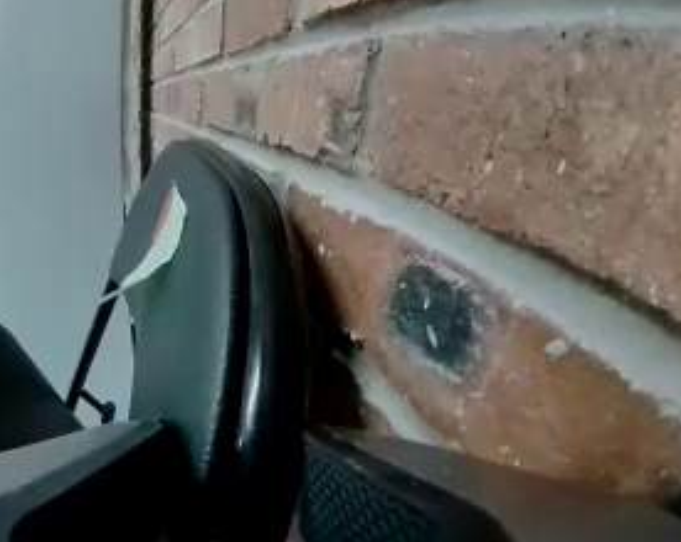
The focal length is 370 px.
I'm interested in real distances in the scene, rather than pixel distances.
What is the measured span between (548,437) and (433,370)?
0.037 meters

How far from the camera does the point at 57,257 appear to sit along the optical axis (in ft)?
2.105

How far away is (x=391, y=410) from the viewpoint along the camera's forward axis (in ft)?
0.415

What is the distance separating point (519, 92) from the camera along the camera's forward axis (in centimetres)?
7.9

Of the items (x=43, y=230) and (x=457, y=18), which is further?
(x=43, y=230)

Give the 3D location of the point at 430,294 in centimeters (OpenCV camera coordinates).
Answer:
(2.5, 0.7, 10.9)

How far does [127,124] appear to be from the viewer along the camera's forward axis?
650 millimetres

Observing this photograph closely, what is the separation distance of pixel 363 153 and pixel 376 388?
0.081 metres

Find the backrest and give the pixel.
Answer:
[223,338]

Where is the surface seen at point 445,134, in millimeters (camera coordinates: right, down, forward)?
(29, -36, 98)

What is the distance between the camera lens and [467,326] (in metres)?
0.099

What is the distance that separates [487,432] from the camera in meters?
0.095

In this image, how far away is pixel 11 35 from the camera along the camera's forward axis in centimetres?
41.8

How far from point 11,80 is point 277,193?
68.4 centimetres

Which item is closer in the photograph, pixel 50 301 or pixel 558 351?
pixel 558 351

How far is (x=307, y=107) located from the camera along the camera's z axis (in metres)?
0.154

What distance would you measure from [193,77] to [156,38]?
35.9 centimetres

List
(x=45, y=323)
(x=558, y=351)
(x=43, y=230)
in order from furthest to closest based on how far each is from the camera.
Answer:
(x=45, y=323) → (x=43, y=230) → (x=558, y=351)
